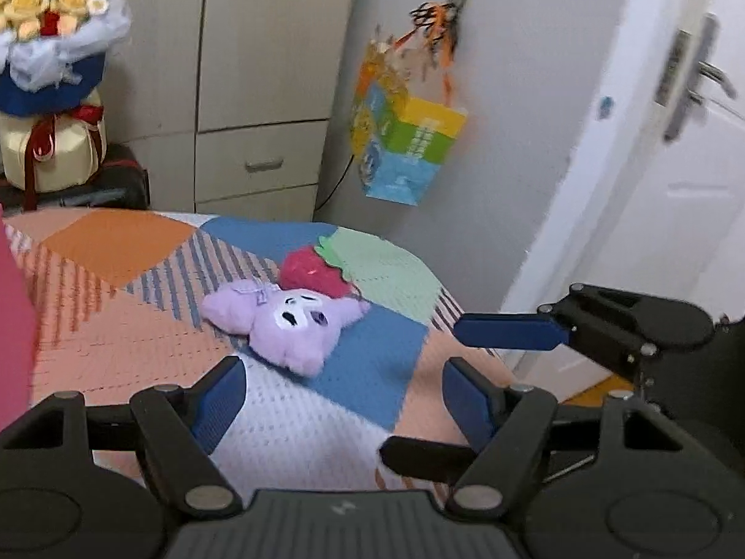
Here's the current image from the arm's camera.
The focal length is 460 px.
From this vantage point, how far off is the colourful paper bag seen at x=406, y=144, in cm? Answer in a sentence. The range from the camera to the colourful paper bag seen at x=406, y=144 is 70.5 centimeters.
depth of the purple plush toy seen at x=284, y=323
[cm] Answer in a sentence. The distance from the camera to the purple plush toy seen at x=284, y=323 is 30.4 centimeters.
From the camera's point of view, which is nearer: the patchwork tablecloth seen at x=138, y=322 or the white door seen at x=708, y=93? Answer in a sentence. Between the patchwork tablecloth seen at x=138, y=322 and the white door seen at x=708, y=93, the lens is nearest to the patchwork tablecloth.
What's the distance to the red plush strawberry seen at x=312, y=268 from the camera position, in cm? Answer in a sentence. The red plush strawberry seen at x=312, y=268 appears at a camera distance of 36.6 centimeters.
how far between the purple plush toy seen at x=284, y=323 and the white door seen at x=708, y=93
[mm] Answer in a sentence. The direct distance between the purple plush toy seen at x=284, y=323 and the white door seen at x=708, y=93 works out to 755 millimeters.
